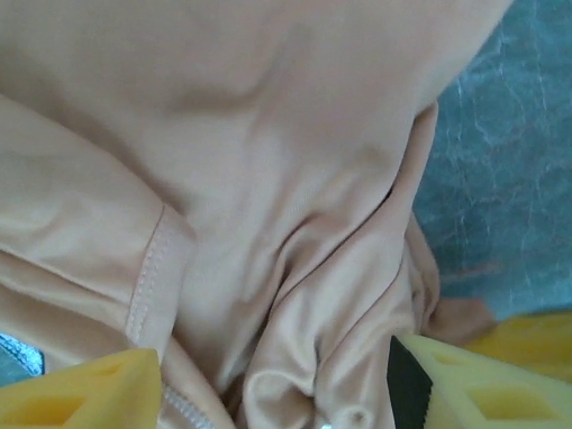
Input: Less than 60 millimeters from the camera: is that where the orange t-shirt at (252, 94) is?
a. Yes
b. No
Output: b.
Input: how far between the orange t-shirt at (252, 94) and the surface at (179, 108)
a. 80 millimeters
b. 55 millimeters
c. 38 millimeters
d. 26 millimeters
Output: d.
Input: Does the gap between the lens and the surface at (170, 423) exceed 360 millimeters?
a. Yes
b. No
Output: b.
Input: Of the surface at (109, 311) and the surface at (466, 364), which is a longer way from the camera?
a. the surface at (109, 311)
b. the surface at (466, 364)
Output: a.
